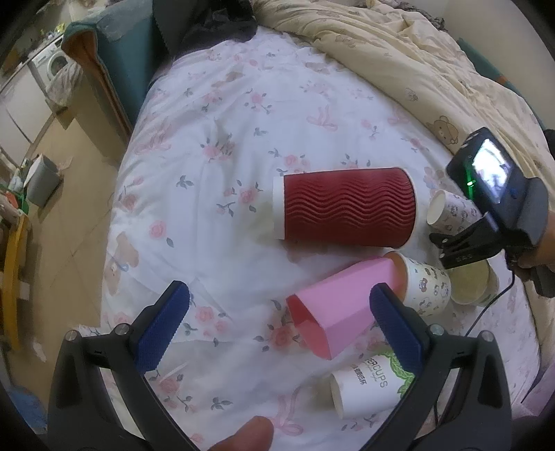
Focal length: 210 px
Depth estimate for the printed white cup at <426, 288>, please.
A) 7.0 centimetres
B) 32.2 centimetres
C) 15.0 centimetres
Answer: C
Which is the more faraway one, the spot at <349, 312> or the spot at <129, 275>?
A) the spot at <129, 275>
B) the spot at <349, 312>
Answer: A
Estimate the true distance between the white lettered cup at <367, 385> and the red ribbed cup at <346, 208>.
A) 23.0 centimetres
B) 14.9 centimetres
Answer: B
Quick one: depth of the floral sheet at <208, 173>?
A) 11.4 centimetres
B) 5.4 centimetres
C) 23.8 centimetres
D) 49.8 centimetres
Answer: C
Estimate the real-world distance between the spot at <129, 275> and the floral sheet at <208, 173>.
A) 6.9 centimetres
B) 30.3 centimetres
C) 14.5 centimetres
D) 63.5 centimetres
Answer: C
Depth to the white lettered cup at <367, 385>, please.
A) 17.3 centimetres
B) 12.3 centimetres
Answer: B
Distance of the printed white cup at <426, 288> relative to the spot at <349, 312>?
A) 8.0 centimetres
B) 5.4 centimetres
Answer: A
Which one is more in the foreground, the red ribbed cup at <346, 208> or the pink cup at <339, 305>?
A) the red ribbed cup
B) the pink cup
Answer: B
